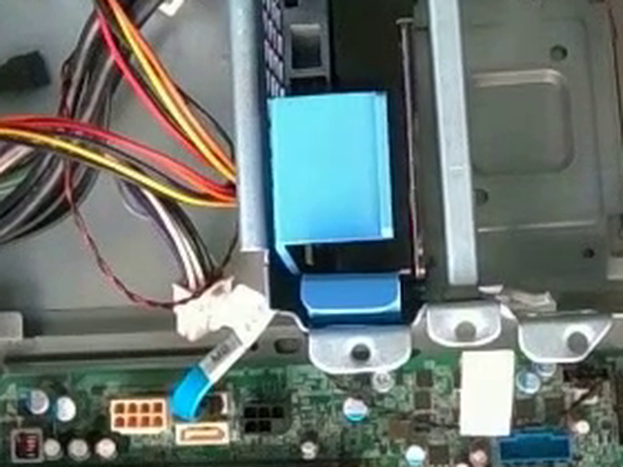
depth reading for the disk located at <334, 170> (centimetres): 15.3
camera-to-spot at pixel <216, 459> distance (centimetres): 29.4
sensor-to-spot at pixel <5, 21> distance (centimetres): 33.0
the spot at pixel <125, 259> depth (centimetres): 31.5
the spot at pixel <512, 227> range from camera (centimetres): 30.0
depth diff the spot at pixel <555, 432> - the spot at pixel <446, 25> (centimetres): 12.2
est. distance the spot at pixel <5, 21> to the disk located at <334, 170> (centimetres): 22.4
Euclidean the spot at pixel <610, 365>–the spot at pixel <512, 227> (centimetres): 5.5
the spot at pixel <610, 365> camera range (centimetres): 28.2
